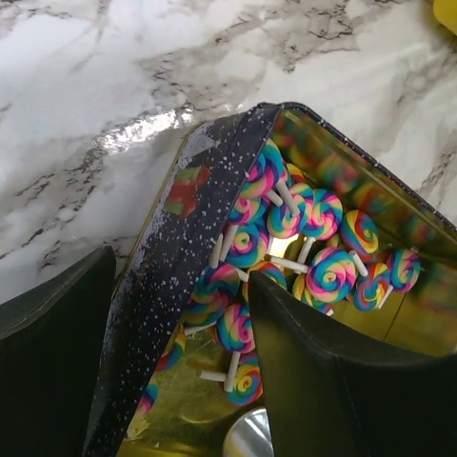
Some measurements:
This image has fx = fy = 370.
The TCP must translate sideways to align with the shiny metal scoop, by 3.7 cm right.
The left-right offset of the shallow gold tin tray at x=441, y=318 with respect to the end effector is 13.7 cm right.
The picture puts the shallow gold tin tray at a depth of 19.3 cm.
